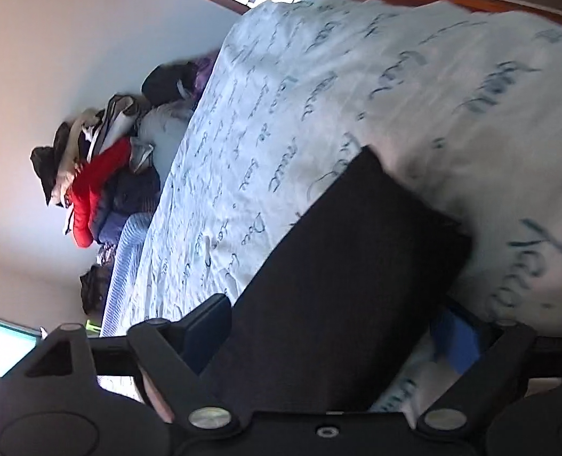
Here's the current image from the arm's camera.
Of pixel (x=229, y=1) and pixel (x=69, y=274), the more remote from the camera is pixel (x=69, y=274).
From pixel (x=72, y=178) to pixel (x=71, y=24) it is 1.0 meters.
With pixel (x=294, y=108) set to zero depth, pixel (x=126, y=110) sits at 1.9 meters.
Between pixel (x=294, y=108) and pixel (x=54, y=190), the distance is 2.5 meters.
The estimated depth of pixel (x=54, y=190) from the camera is 2.3 meters.
